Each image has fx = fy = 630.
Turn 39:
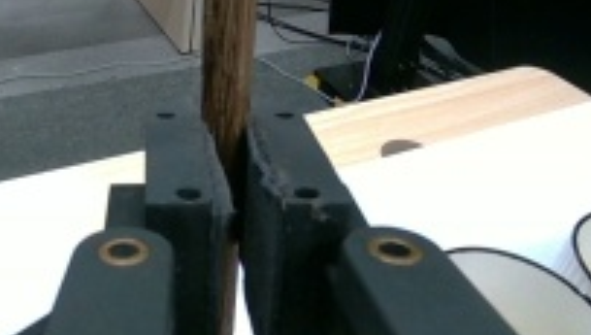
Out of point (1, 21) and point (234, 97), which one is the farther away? point (1, 21)
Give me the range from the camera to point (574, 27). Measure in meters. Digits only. 1.44
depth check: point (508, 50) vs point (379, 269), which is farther point (508, 50)
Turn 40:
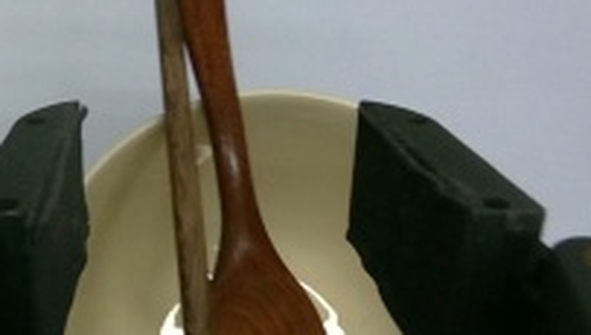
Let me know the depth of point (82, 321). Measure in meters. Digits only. 0.16
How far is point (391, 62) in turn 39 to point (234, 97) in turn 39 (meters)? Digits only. 1.73
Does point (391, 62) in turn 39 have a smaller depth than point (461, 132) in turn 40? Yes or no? No.
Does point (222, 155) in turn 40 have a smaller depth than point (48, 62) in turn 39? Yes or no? Yes.
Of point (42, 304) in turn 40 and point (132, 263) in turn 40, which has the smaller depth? point (42, 304) in turn 40
